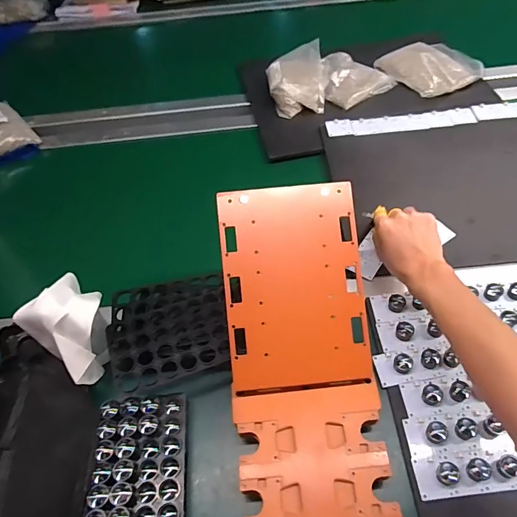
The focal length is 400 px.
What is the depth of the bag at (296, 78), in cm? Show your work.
Opposite edges: (318, 39), (318, 114)
Real size ≈ 15.4 cm
Apparent size = 114 − 39 = 75 px
Distance from the camera = focal length × real size / apparent size = 400 × 15.4 / 75 = 82.1 cm
